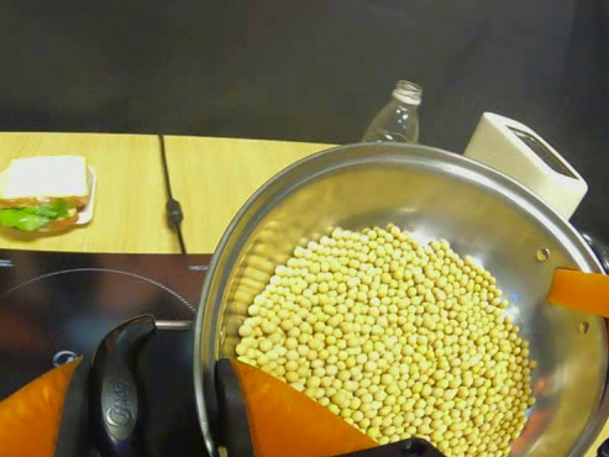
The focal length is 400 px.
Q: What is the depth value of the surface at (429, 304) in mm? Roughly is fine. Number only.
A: 255
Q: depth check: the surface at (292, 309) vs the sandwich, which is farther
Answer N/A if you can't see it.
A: sandwich
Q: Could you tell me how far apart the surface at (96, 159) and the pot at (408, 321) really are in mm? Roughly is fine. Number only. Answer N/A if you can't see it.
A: 496
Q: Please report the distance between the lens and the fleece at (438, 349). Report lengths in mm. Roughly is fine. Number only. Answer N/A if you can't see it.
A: N/A
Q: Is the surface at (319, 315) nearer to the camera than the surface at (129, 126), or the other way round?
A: surface at (319, 315)
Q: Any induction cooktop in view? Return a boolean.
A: true
